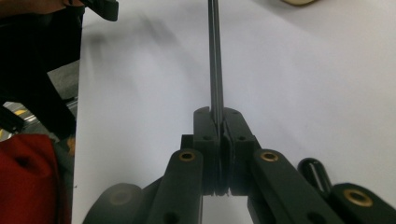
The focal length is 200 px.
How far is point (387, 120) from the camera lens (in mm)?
151

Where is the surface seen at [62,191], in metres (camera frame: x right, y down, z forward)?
(-0.161, 0.096, 0.239)

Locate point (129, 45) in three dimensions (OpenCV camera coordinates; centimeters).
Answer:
(-10.0, -9.7, 29.6)

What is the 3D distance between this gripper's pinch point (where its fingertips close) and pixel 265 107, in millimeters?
86

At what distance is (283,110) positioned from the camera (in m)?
0.17

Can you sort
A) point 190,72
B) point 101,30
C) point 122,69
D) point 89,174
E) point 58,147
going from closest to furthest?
point 89,174 < point 190,72 < point 122,69 < point 58,147 < point 101,30

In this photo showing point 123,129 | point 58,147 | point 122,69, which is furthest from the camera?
point 58,147

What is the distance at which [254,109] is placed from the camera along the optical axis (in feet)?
0.60

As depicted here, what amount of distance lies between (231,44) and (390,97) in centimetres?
15.9

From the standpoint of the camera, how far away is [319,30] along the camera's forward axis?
0.748 ft

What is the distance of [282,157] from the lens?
0.229 ft

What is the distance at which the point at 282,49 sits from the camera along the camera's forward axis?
22.3 centimetres

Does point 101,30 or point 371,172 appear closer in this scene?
point 371,172

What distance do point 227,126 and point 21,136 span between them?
355mm

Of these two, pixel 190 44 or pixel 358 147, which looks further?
pixel 190 44

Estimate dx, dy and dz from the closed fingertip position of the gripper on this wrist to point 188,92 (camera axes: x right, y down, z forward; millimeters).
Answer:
(-18, -27, 100)

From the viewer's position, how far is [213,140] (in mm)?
78

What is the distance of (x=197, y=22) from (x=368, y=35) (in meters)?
0.20

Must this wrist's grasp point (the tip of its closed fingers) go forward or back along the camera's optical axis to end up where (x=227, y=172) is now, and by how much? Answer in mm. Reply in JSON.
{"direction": "back", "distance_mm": 32}

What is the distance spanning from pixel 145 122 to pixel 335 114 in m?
0.17

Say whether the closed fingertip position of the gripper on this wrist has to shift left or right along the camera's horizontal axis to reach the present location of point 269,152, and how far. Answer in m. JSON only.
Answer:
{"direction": "right", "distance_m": 0.017}

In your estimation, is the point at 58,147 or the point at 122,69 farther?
the point at 58,147

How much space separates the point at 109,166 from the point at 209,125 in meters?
0.12

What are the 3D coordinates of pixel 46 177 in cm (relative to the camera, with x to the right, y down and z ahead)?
(-16.8, 7.4, 22.5)

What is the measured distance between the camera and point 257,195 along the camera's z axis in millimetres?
70

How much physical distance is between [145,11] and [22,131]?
133.6cm

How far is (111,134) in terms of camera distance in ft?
0.65
